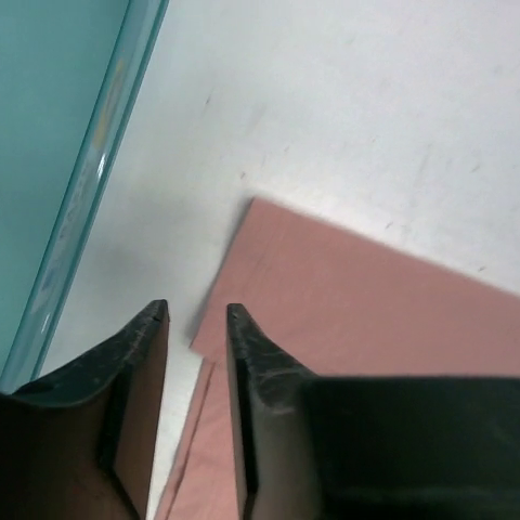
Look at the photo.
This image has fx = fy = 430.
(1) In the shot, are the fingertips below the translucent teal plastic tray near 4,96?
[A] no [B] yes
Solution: [B] yes
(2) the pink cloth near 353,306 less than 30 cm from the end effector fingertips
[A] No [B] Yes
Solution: [B] Yes
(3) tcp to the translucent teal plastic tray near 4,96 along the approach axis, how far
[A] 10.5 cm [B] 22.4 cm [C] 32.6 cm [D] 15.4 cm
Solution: [D] 15.4 cm
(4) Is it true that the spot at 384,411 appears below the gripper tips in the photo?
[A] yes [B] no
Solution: [A] yes
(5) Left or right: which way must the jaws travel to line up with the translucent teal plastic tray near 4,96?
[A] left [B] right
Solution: [A] left
